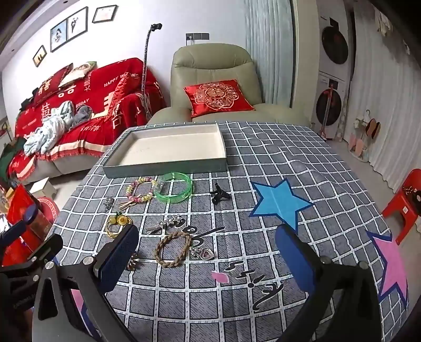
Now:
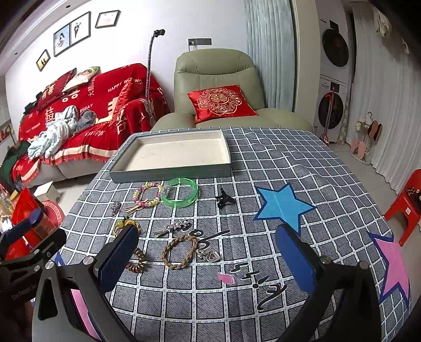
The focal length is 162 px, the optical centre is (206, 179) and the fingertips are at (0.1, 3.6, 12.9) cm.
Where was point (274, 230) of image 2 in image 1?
[270, 227]
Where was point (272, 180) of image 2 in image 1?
[268, 175]
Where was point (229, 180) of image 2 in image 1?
[224, 174]
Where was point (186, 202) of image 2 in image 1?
[180, 198]
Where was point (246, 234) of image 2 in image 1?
[241, 230]
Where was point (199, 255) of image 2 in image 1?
[193, 252]
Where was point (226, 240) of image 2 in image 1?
[220, 237]
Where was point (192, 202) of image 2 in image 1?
[186, 198]
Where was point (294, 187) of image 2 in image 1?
[292, 183]
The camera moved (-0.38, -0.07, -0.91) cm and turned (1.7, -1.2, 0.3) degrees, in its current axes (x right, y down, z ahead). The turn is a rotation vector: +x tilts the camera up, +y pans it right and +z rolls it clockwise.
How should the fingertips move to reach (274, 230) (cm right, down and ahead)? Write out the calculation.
Match in image 1: (270, 227)
Lens distortion: too large to triangulate
Depth ~ 23.8 cm
Right of the camera ~ 11.0 cm
Down from the camera ~ 8.3 cm
Offset = (right, down, depth) - fingertips = (11.0, 8.3, 23.8) - (0.1, 3.6, 12.9) = (10.9, 4.7, 10.9) cm
If I closed now, would that point be between the fingertips? no
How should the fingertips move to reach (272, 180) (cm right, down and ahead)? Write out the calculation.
Match in image 1: (268, 175)
Lens distortion: small
Corrected for the turn = (268, 175) rotated by (-1.7, 1.2, -0.3) degrees = (272, 179)
Disparity in y = 179 - 180 = -1 px, too small to triangulate
Depth ~ 33.7 cm
Right of the camera ~ 14.6 cm
Down from the camera ~ 0.2 cm
Offset = (right, down, depth) - fingertips = (14.6, 0.2, 33.7) - (0.1, 3.6, 12.9) = (14.5, -3.4, 20.8) cm
If I closed now, would that point be between the fingertips? no
